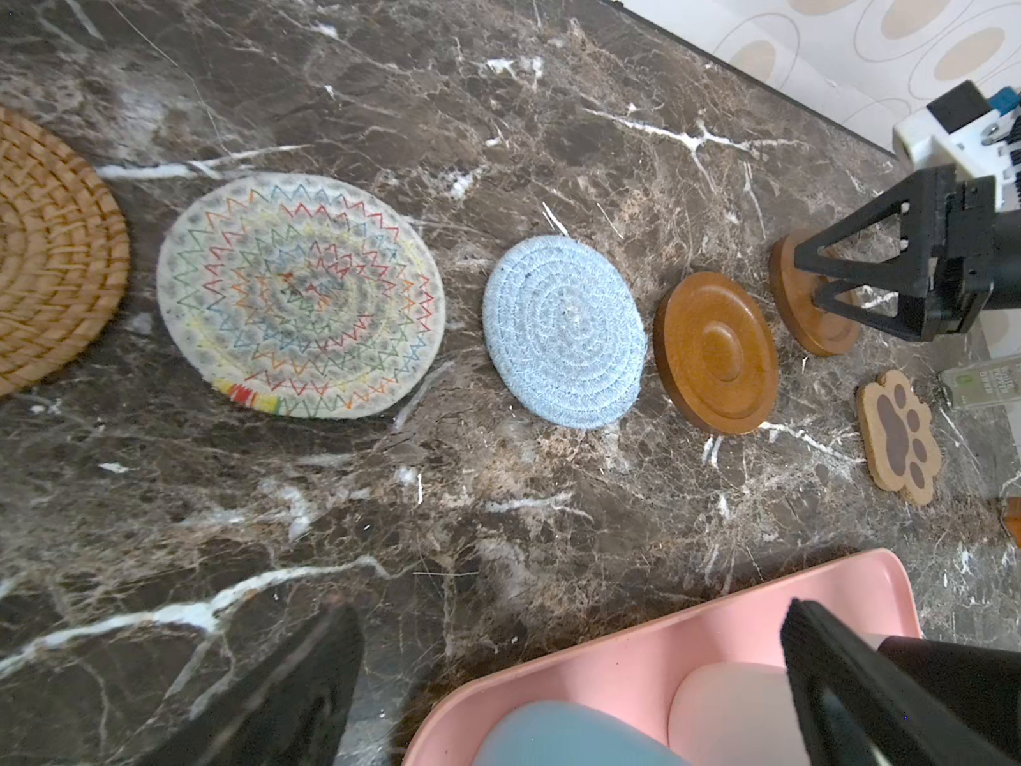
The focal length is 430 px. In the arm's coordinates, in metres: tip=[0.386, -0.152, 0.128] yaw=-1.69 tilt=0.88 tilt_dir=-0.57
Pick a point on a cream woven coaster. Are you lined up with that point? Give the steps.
Cream woven coaster: pixel (302, 294)
Spot straight below the gripper: (445, 579)
Offset right in the image ≈ -0.072 m
Offset up in the image ≈ 0.109 m
Image right, in the arm's axes = (cos(yaw), sin(yaw)) = (cos(-1.69), sin(-1.69)) = (-0.119, -0.993)
Image up, in the arm's axes = (-sin(yaw), cos(yaw)) = (0.993, -0.119)
Move = offset right × image right + offset up × image up = -0.072 × (-0.119, -0.993) + 0.109 × (0.993, -0.119) = (0.117, 0.059) m
New position = tip + move = (0.386, -0.152) + (0.117, 0.059) = (0.503, -0.093) m
Length of the move = √(0.117² + 0.059²) = 0.131 m
Lined up (within 0.02 m)? 0.131 ≥ 0.02, so no
